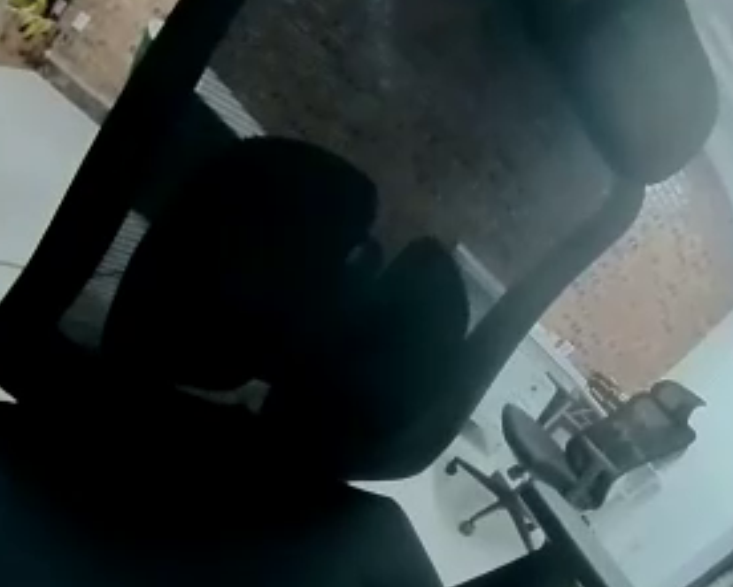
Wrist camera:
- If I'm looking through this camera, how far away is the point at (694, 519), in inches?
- Approximately 61.3 in.
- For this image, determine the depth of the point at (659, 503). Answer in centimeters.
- Approximately 183.2 cm.
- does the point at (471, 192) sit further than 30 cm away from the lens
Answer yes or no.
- Yes.
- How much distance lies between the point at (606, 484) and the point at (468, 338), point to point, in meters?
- Approximately 1.474 m.
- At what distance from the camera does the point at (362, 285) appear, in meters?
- Approximately 0.383 m.
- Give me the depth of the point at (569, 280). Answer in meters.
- Approximately 0.471 m.
